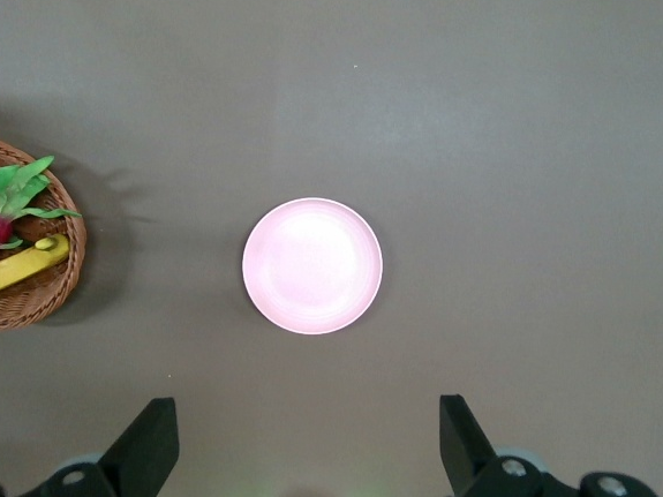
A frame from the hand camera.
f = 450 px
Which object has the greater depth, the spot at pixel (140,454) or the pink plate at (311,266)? The pink plate at (311,266)
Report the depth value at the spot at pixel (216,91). Around 614 mm
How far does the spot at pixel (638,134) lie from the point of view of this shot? Around 636 mm
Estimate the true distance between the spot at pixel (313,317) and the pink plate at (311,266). Around 75 mm
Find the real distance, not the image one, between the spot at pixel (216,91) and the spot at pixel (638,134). Around 609 mm
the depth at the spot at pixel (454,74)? Around 617 mm
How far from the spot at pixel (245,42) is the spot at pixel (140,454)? Around 592 mm
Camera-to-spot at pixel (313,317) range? Around 655 mm
